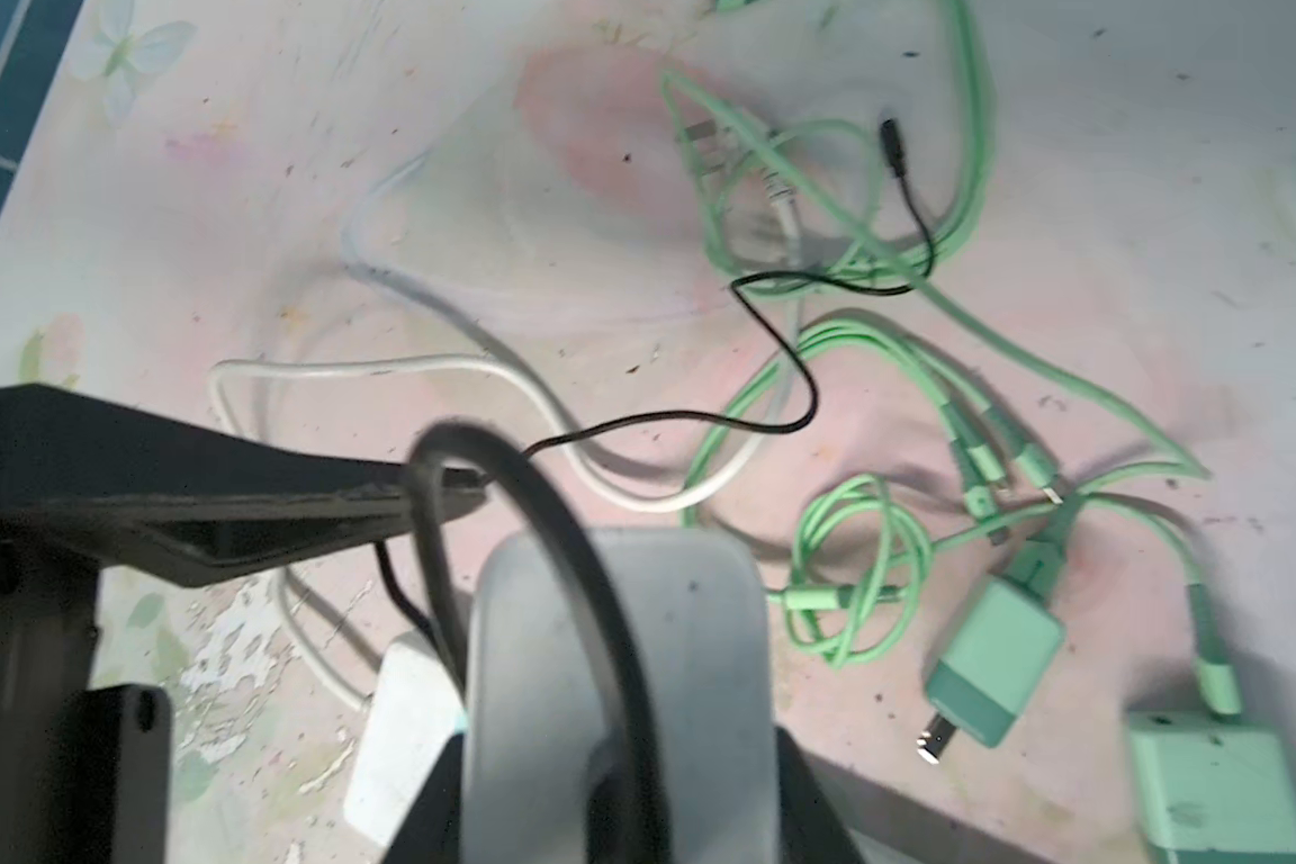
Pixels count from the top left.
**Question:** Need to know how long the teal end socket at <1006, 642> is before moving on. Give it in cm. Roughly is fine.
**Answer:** Best guess, 5 cm.

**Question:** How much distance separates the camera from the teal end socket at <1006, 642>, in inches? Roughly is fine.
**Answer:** Depth: 10 in.

